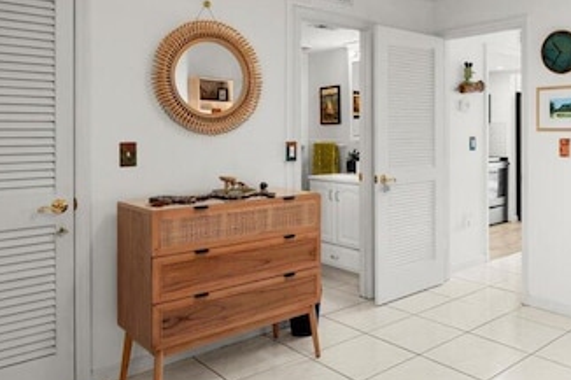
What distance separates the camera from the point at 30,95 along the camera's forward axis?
9.64 ft

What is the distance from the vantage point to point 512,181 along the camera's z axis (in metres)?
7.14

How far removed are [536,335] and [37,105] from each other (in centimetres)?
320

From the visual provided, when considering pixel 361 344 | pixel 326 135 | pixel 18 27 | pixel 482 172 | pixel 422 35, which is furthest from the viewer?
pixel 326 135

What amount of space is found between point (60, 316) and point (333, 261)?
2.75 meters

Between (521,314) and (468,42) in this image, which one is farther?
(468,42)

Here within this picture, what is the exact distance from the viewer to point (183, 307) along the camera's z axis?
2.91 meters

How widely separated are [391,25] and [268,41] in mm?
1210

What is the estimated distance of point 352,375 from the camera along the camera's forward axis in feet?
10.2

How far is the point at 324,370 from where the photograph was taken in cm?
320

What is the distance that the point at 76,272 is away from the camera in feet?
10.3

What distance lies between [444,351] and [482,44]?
3.02m

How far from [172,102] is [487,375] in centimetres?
235

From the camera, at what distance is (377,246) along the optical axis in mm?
4156

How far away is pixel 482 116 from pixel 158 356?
3.55 metres

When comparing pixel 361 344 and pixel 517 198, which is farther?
pixel 517 198

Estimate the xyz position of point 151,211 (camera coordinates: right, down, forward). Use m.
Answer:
(-0.61, 0.09, 2.81)

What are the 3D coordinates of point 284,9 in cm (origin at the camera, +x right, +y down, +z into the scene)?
(0, -125, 367)

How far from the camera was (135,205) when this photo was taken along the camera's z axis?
3017 mm

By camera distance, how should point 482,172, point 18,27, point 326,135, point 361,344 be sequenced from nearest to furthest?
point 18,27, point 361,344, point 482,172, point 326,135

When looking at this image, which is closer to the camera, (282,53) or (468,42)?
(282,53)

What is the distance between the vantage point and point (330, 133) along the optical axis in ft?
21.1

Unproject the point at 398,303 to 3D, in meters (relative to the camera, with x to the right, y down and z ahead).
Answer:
(0.90, 0.88, 4.21)
